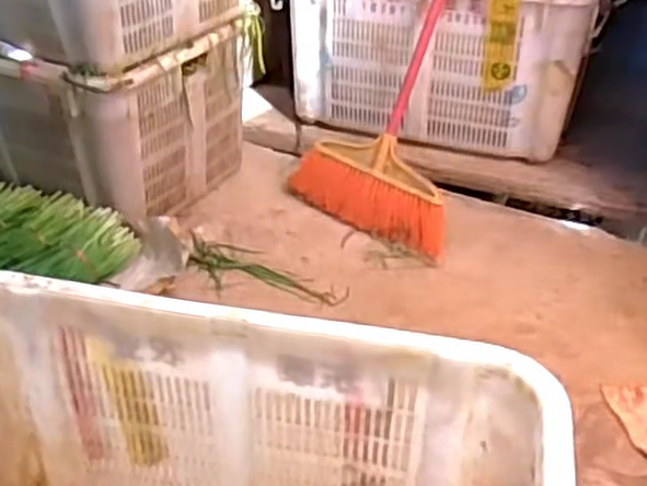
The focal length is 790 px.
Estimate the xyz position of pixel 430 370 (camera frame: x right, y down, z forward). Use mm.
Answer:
(105, 126, 777)

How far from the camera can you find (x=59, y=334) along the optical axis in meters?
0.861

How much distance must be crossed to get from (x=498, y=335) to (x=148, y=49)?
74.6 centimetres

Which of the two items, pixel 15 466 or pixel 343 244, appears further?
pixel 343 244

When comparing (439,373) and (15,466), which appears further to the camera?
(15,466)

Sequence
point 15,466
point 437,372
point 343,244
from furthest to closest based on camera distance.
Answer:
point 343,244 → point 15,466 → point 437,372

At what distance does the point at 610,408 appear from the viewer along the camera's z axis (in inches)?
46.61

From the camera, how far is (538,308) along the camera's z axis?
4.543 ft

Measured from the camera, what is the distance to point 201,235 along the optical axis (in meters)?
1.526

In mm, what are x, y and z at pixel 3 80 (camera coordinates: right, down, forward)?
(-547, -277, 1355)

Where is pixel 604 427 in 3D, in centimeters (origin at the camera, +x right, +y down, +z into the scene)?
(40.5, 26.8, 115.1)

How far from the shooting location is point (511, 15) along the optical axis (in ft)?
4.915

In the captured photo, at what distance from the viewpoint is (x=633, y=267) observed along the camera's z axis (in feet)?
4.767

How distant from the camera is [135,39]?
130.4 centimetres

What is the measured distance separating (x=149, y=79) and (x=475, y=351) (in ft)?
2.723

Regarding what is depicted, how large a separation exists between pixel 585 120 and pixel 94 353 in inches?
65.37

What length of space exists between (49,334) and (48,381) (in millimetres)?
68

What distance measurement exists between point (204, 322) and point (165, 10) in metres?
0.715

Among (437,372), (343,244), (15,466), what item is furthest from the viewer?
(343,244)

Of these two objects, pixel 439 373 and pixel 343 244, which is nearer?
pixel 439 373

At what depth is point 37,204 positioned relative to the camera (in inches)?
58.55

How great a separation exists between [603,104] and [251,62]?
95.9 cm

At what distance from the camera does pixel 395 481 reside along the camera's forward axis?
2.890 ft
